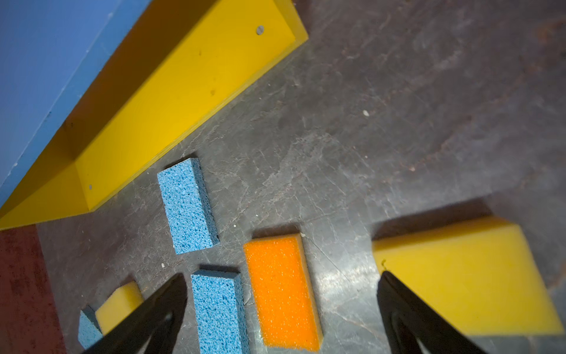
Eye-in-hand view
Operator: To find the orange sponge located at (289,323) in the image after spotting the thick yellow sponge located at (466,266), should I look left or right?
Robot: left
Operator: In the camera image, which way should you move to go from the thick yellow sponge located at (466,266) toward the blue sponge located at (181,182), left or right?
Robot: left
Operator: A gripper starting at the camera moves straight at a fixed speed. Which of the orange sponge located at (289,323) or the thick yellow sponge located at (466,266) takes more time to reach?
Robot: the orange sponge
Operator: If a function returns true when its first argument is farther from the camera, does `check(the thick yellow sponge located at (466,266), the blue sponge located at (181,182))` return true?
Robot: no
